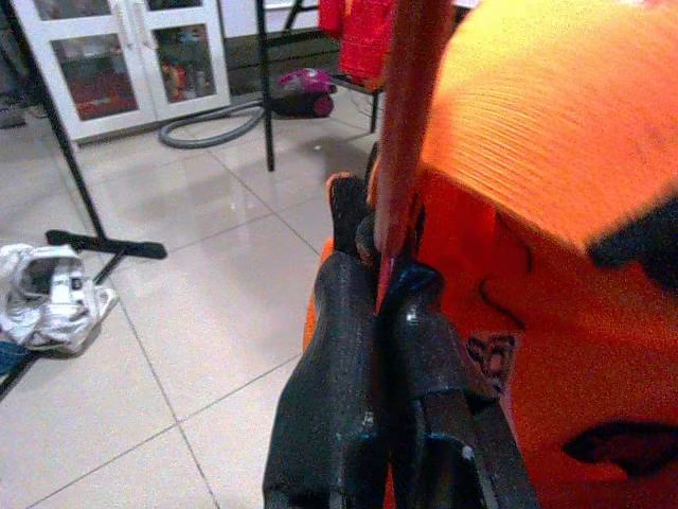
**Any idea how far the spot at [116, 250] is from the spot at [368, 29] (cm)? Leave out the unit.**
88.3

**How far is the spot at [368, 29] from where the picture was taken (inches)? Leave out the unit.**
35.5

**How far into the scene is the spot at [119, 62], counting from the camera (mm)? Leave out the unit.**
1558

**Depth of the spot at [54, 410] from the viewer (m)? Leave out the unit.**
0.879

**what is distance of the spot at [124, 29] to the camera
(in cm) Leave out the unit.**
151.1

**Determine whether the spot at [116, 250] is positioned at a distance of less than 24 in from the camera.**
no

